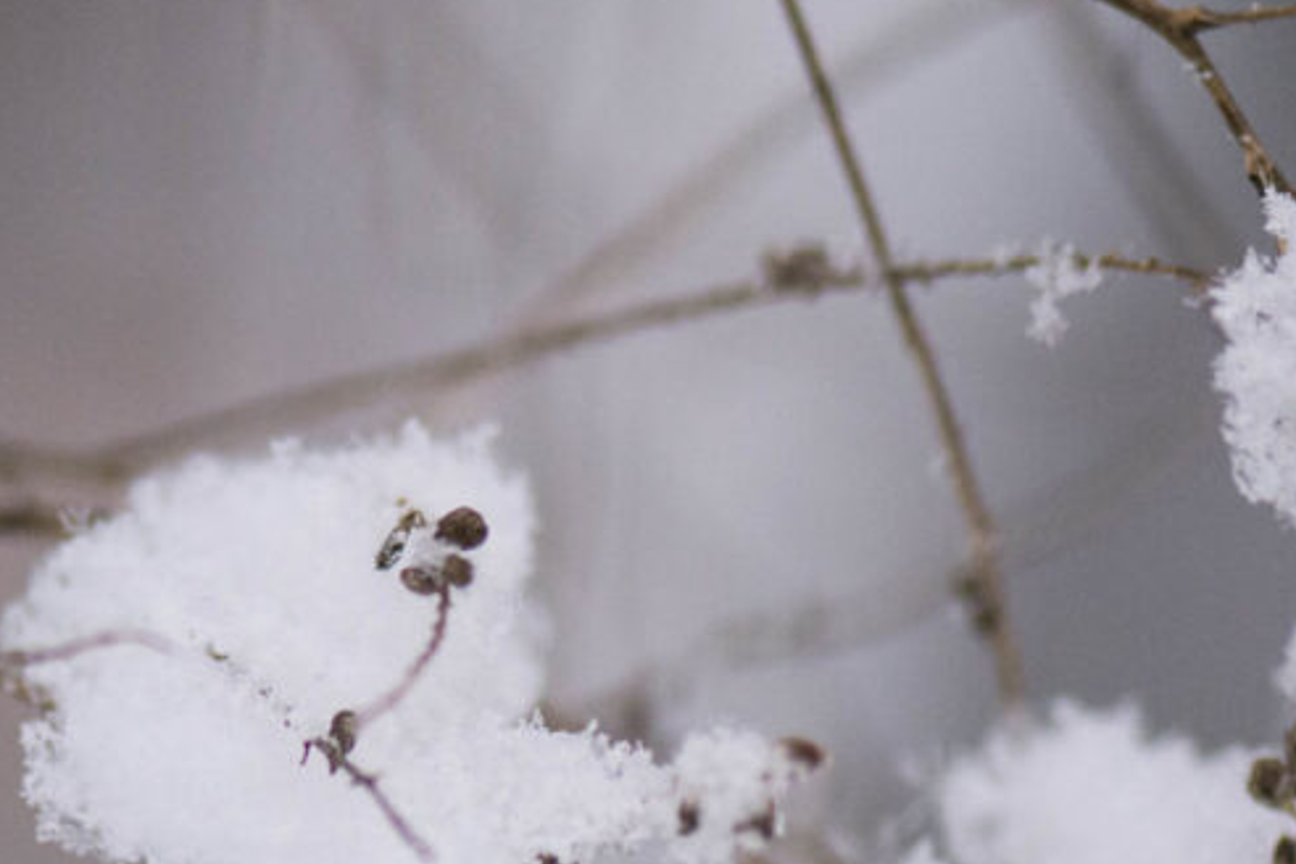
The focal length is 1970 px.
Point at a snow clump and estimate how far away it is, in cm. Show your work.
Location: (349, 709)
Endpoints: (32, 588), (728, 857)
Apparent span = √((728 − 32)² + (857 − 588)²) = 746 px
Actual span ≈ 3.9 cm
Depth = focal length × actual span / apparent span = 1970 × 3.9 / 746 = 10.3 cm
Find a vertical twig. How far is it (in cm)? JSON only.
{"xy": [894, 298], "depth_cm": 11.2}
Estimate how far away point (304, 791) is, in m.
0.102
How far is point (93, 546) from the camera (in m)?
0.109
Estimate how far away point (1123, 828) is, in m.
0.119
